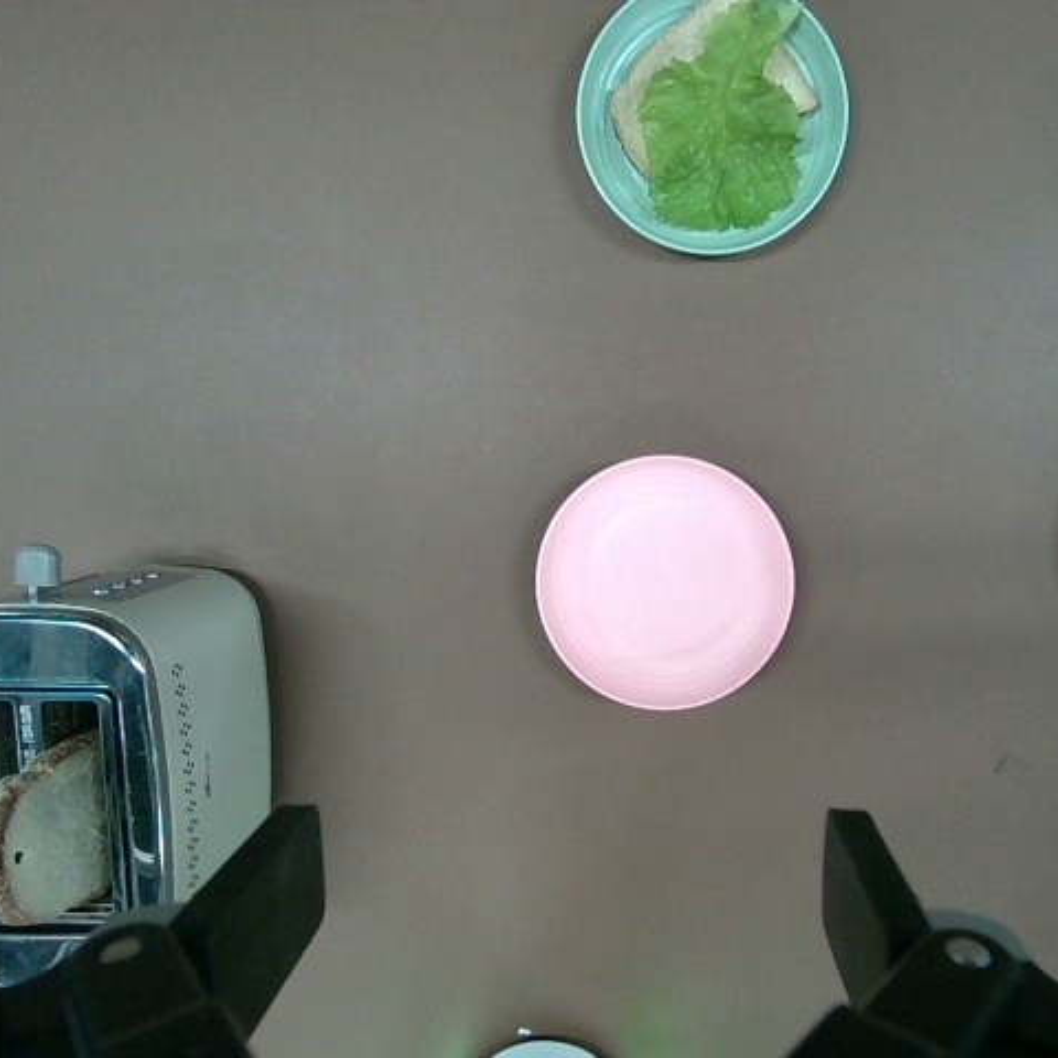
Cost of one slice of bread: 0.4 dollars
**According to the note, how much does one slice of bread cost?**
0.4 dollars

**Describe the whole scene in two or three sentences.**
A plain brownish surface is seen from above, with an empty pink plate near the middle and a teal plate holding bread and a lettuce leaf at the top. A toaster with bread in its slot sits at the left edge. Two dark gripper fingers reach in from the bottom corners, and a round object is partly visible between them at the bottom edge.

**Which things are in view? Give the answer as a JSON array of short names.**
["toaster", "bread in the toaster", "pink plate", "teal plate", "bread on the teal plate", "lettuce leaf", "gripper fingers", "partly visible round object", "brown surface"]

**Depth estimate for the pink plate seen at [666, 583], please. Report lengths in inches. Use a full sentence.**
In this image, the depth of the pink plate seen at [666, 583] is roughly 26.7 inches.

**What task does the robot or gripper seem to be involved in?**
Making a sandwich

**Let me know whether the pink plate seen at [666, 583] exceeds 10 inches in width.**
nope

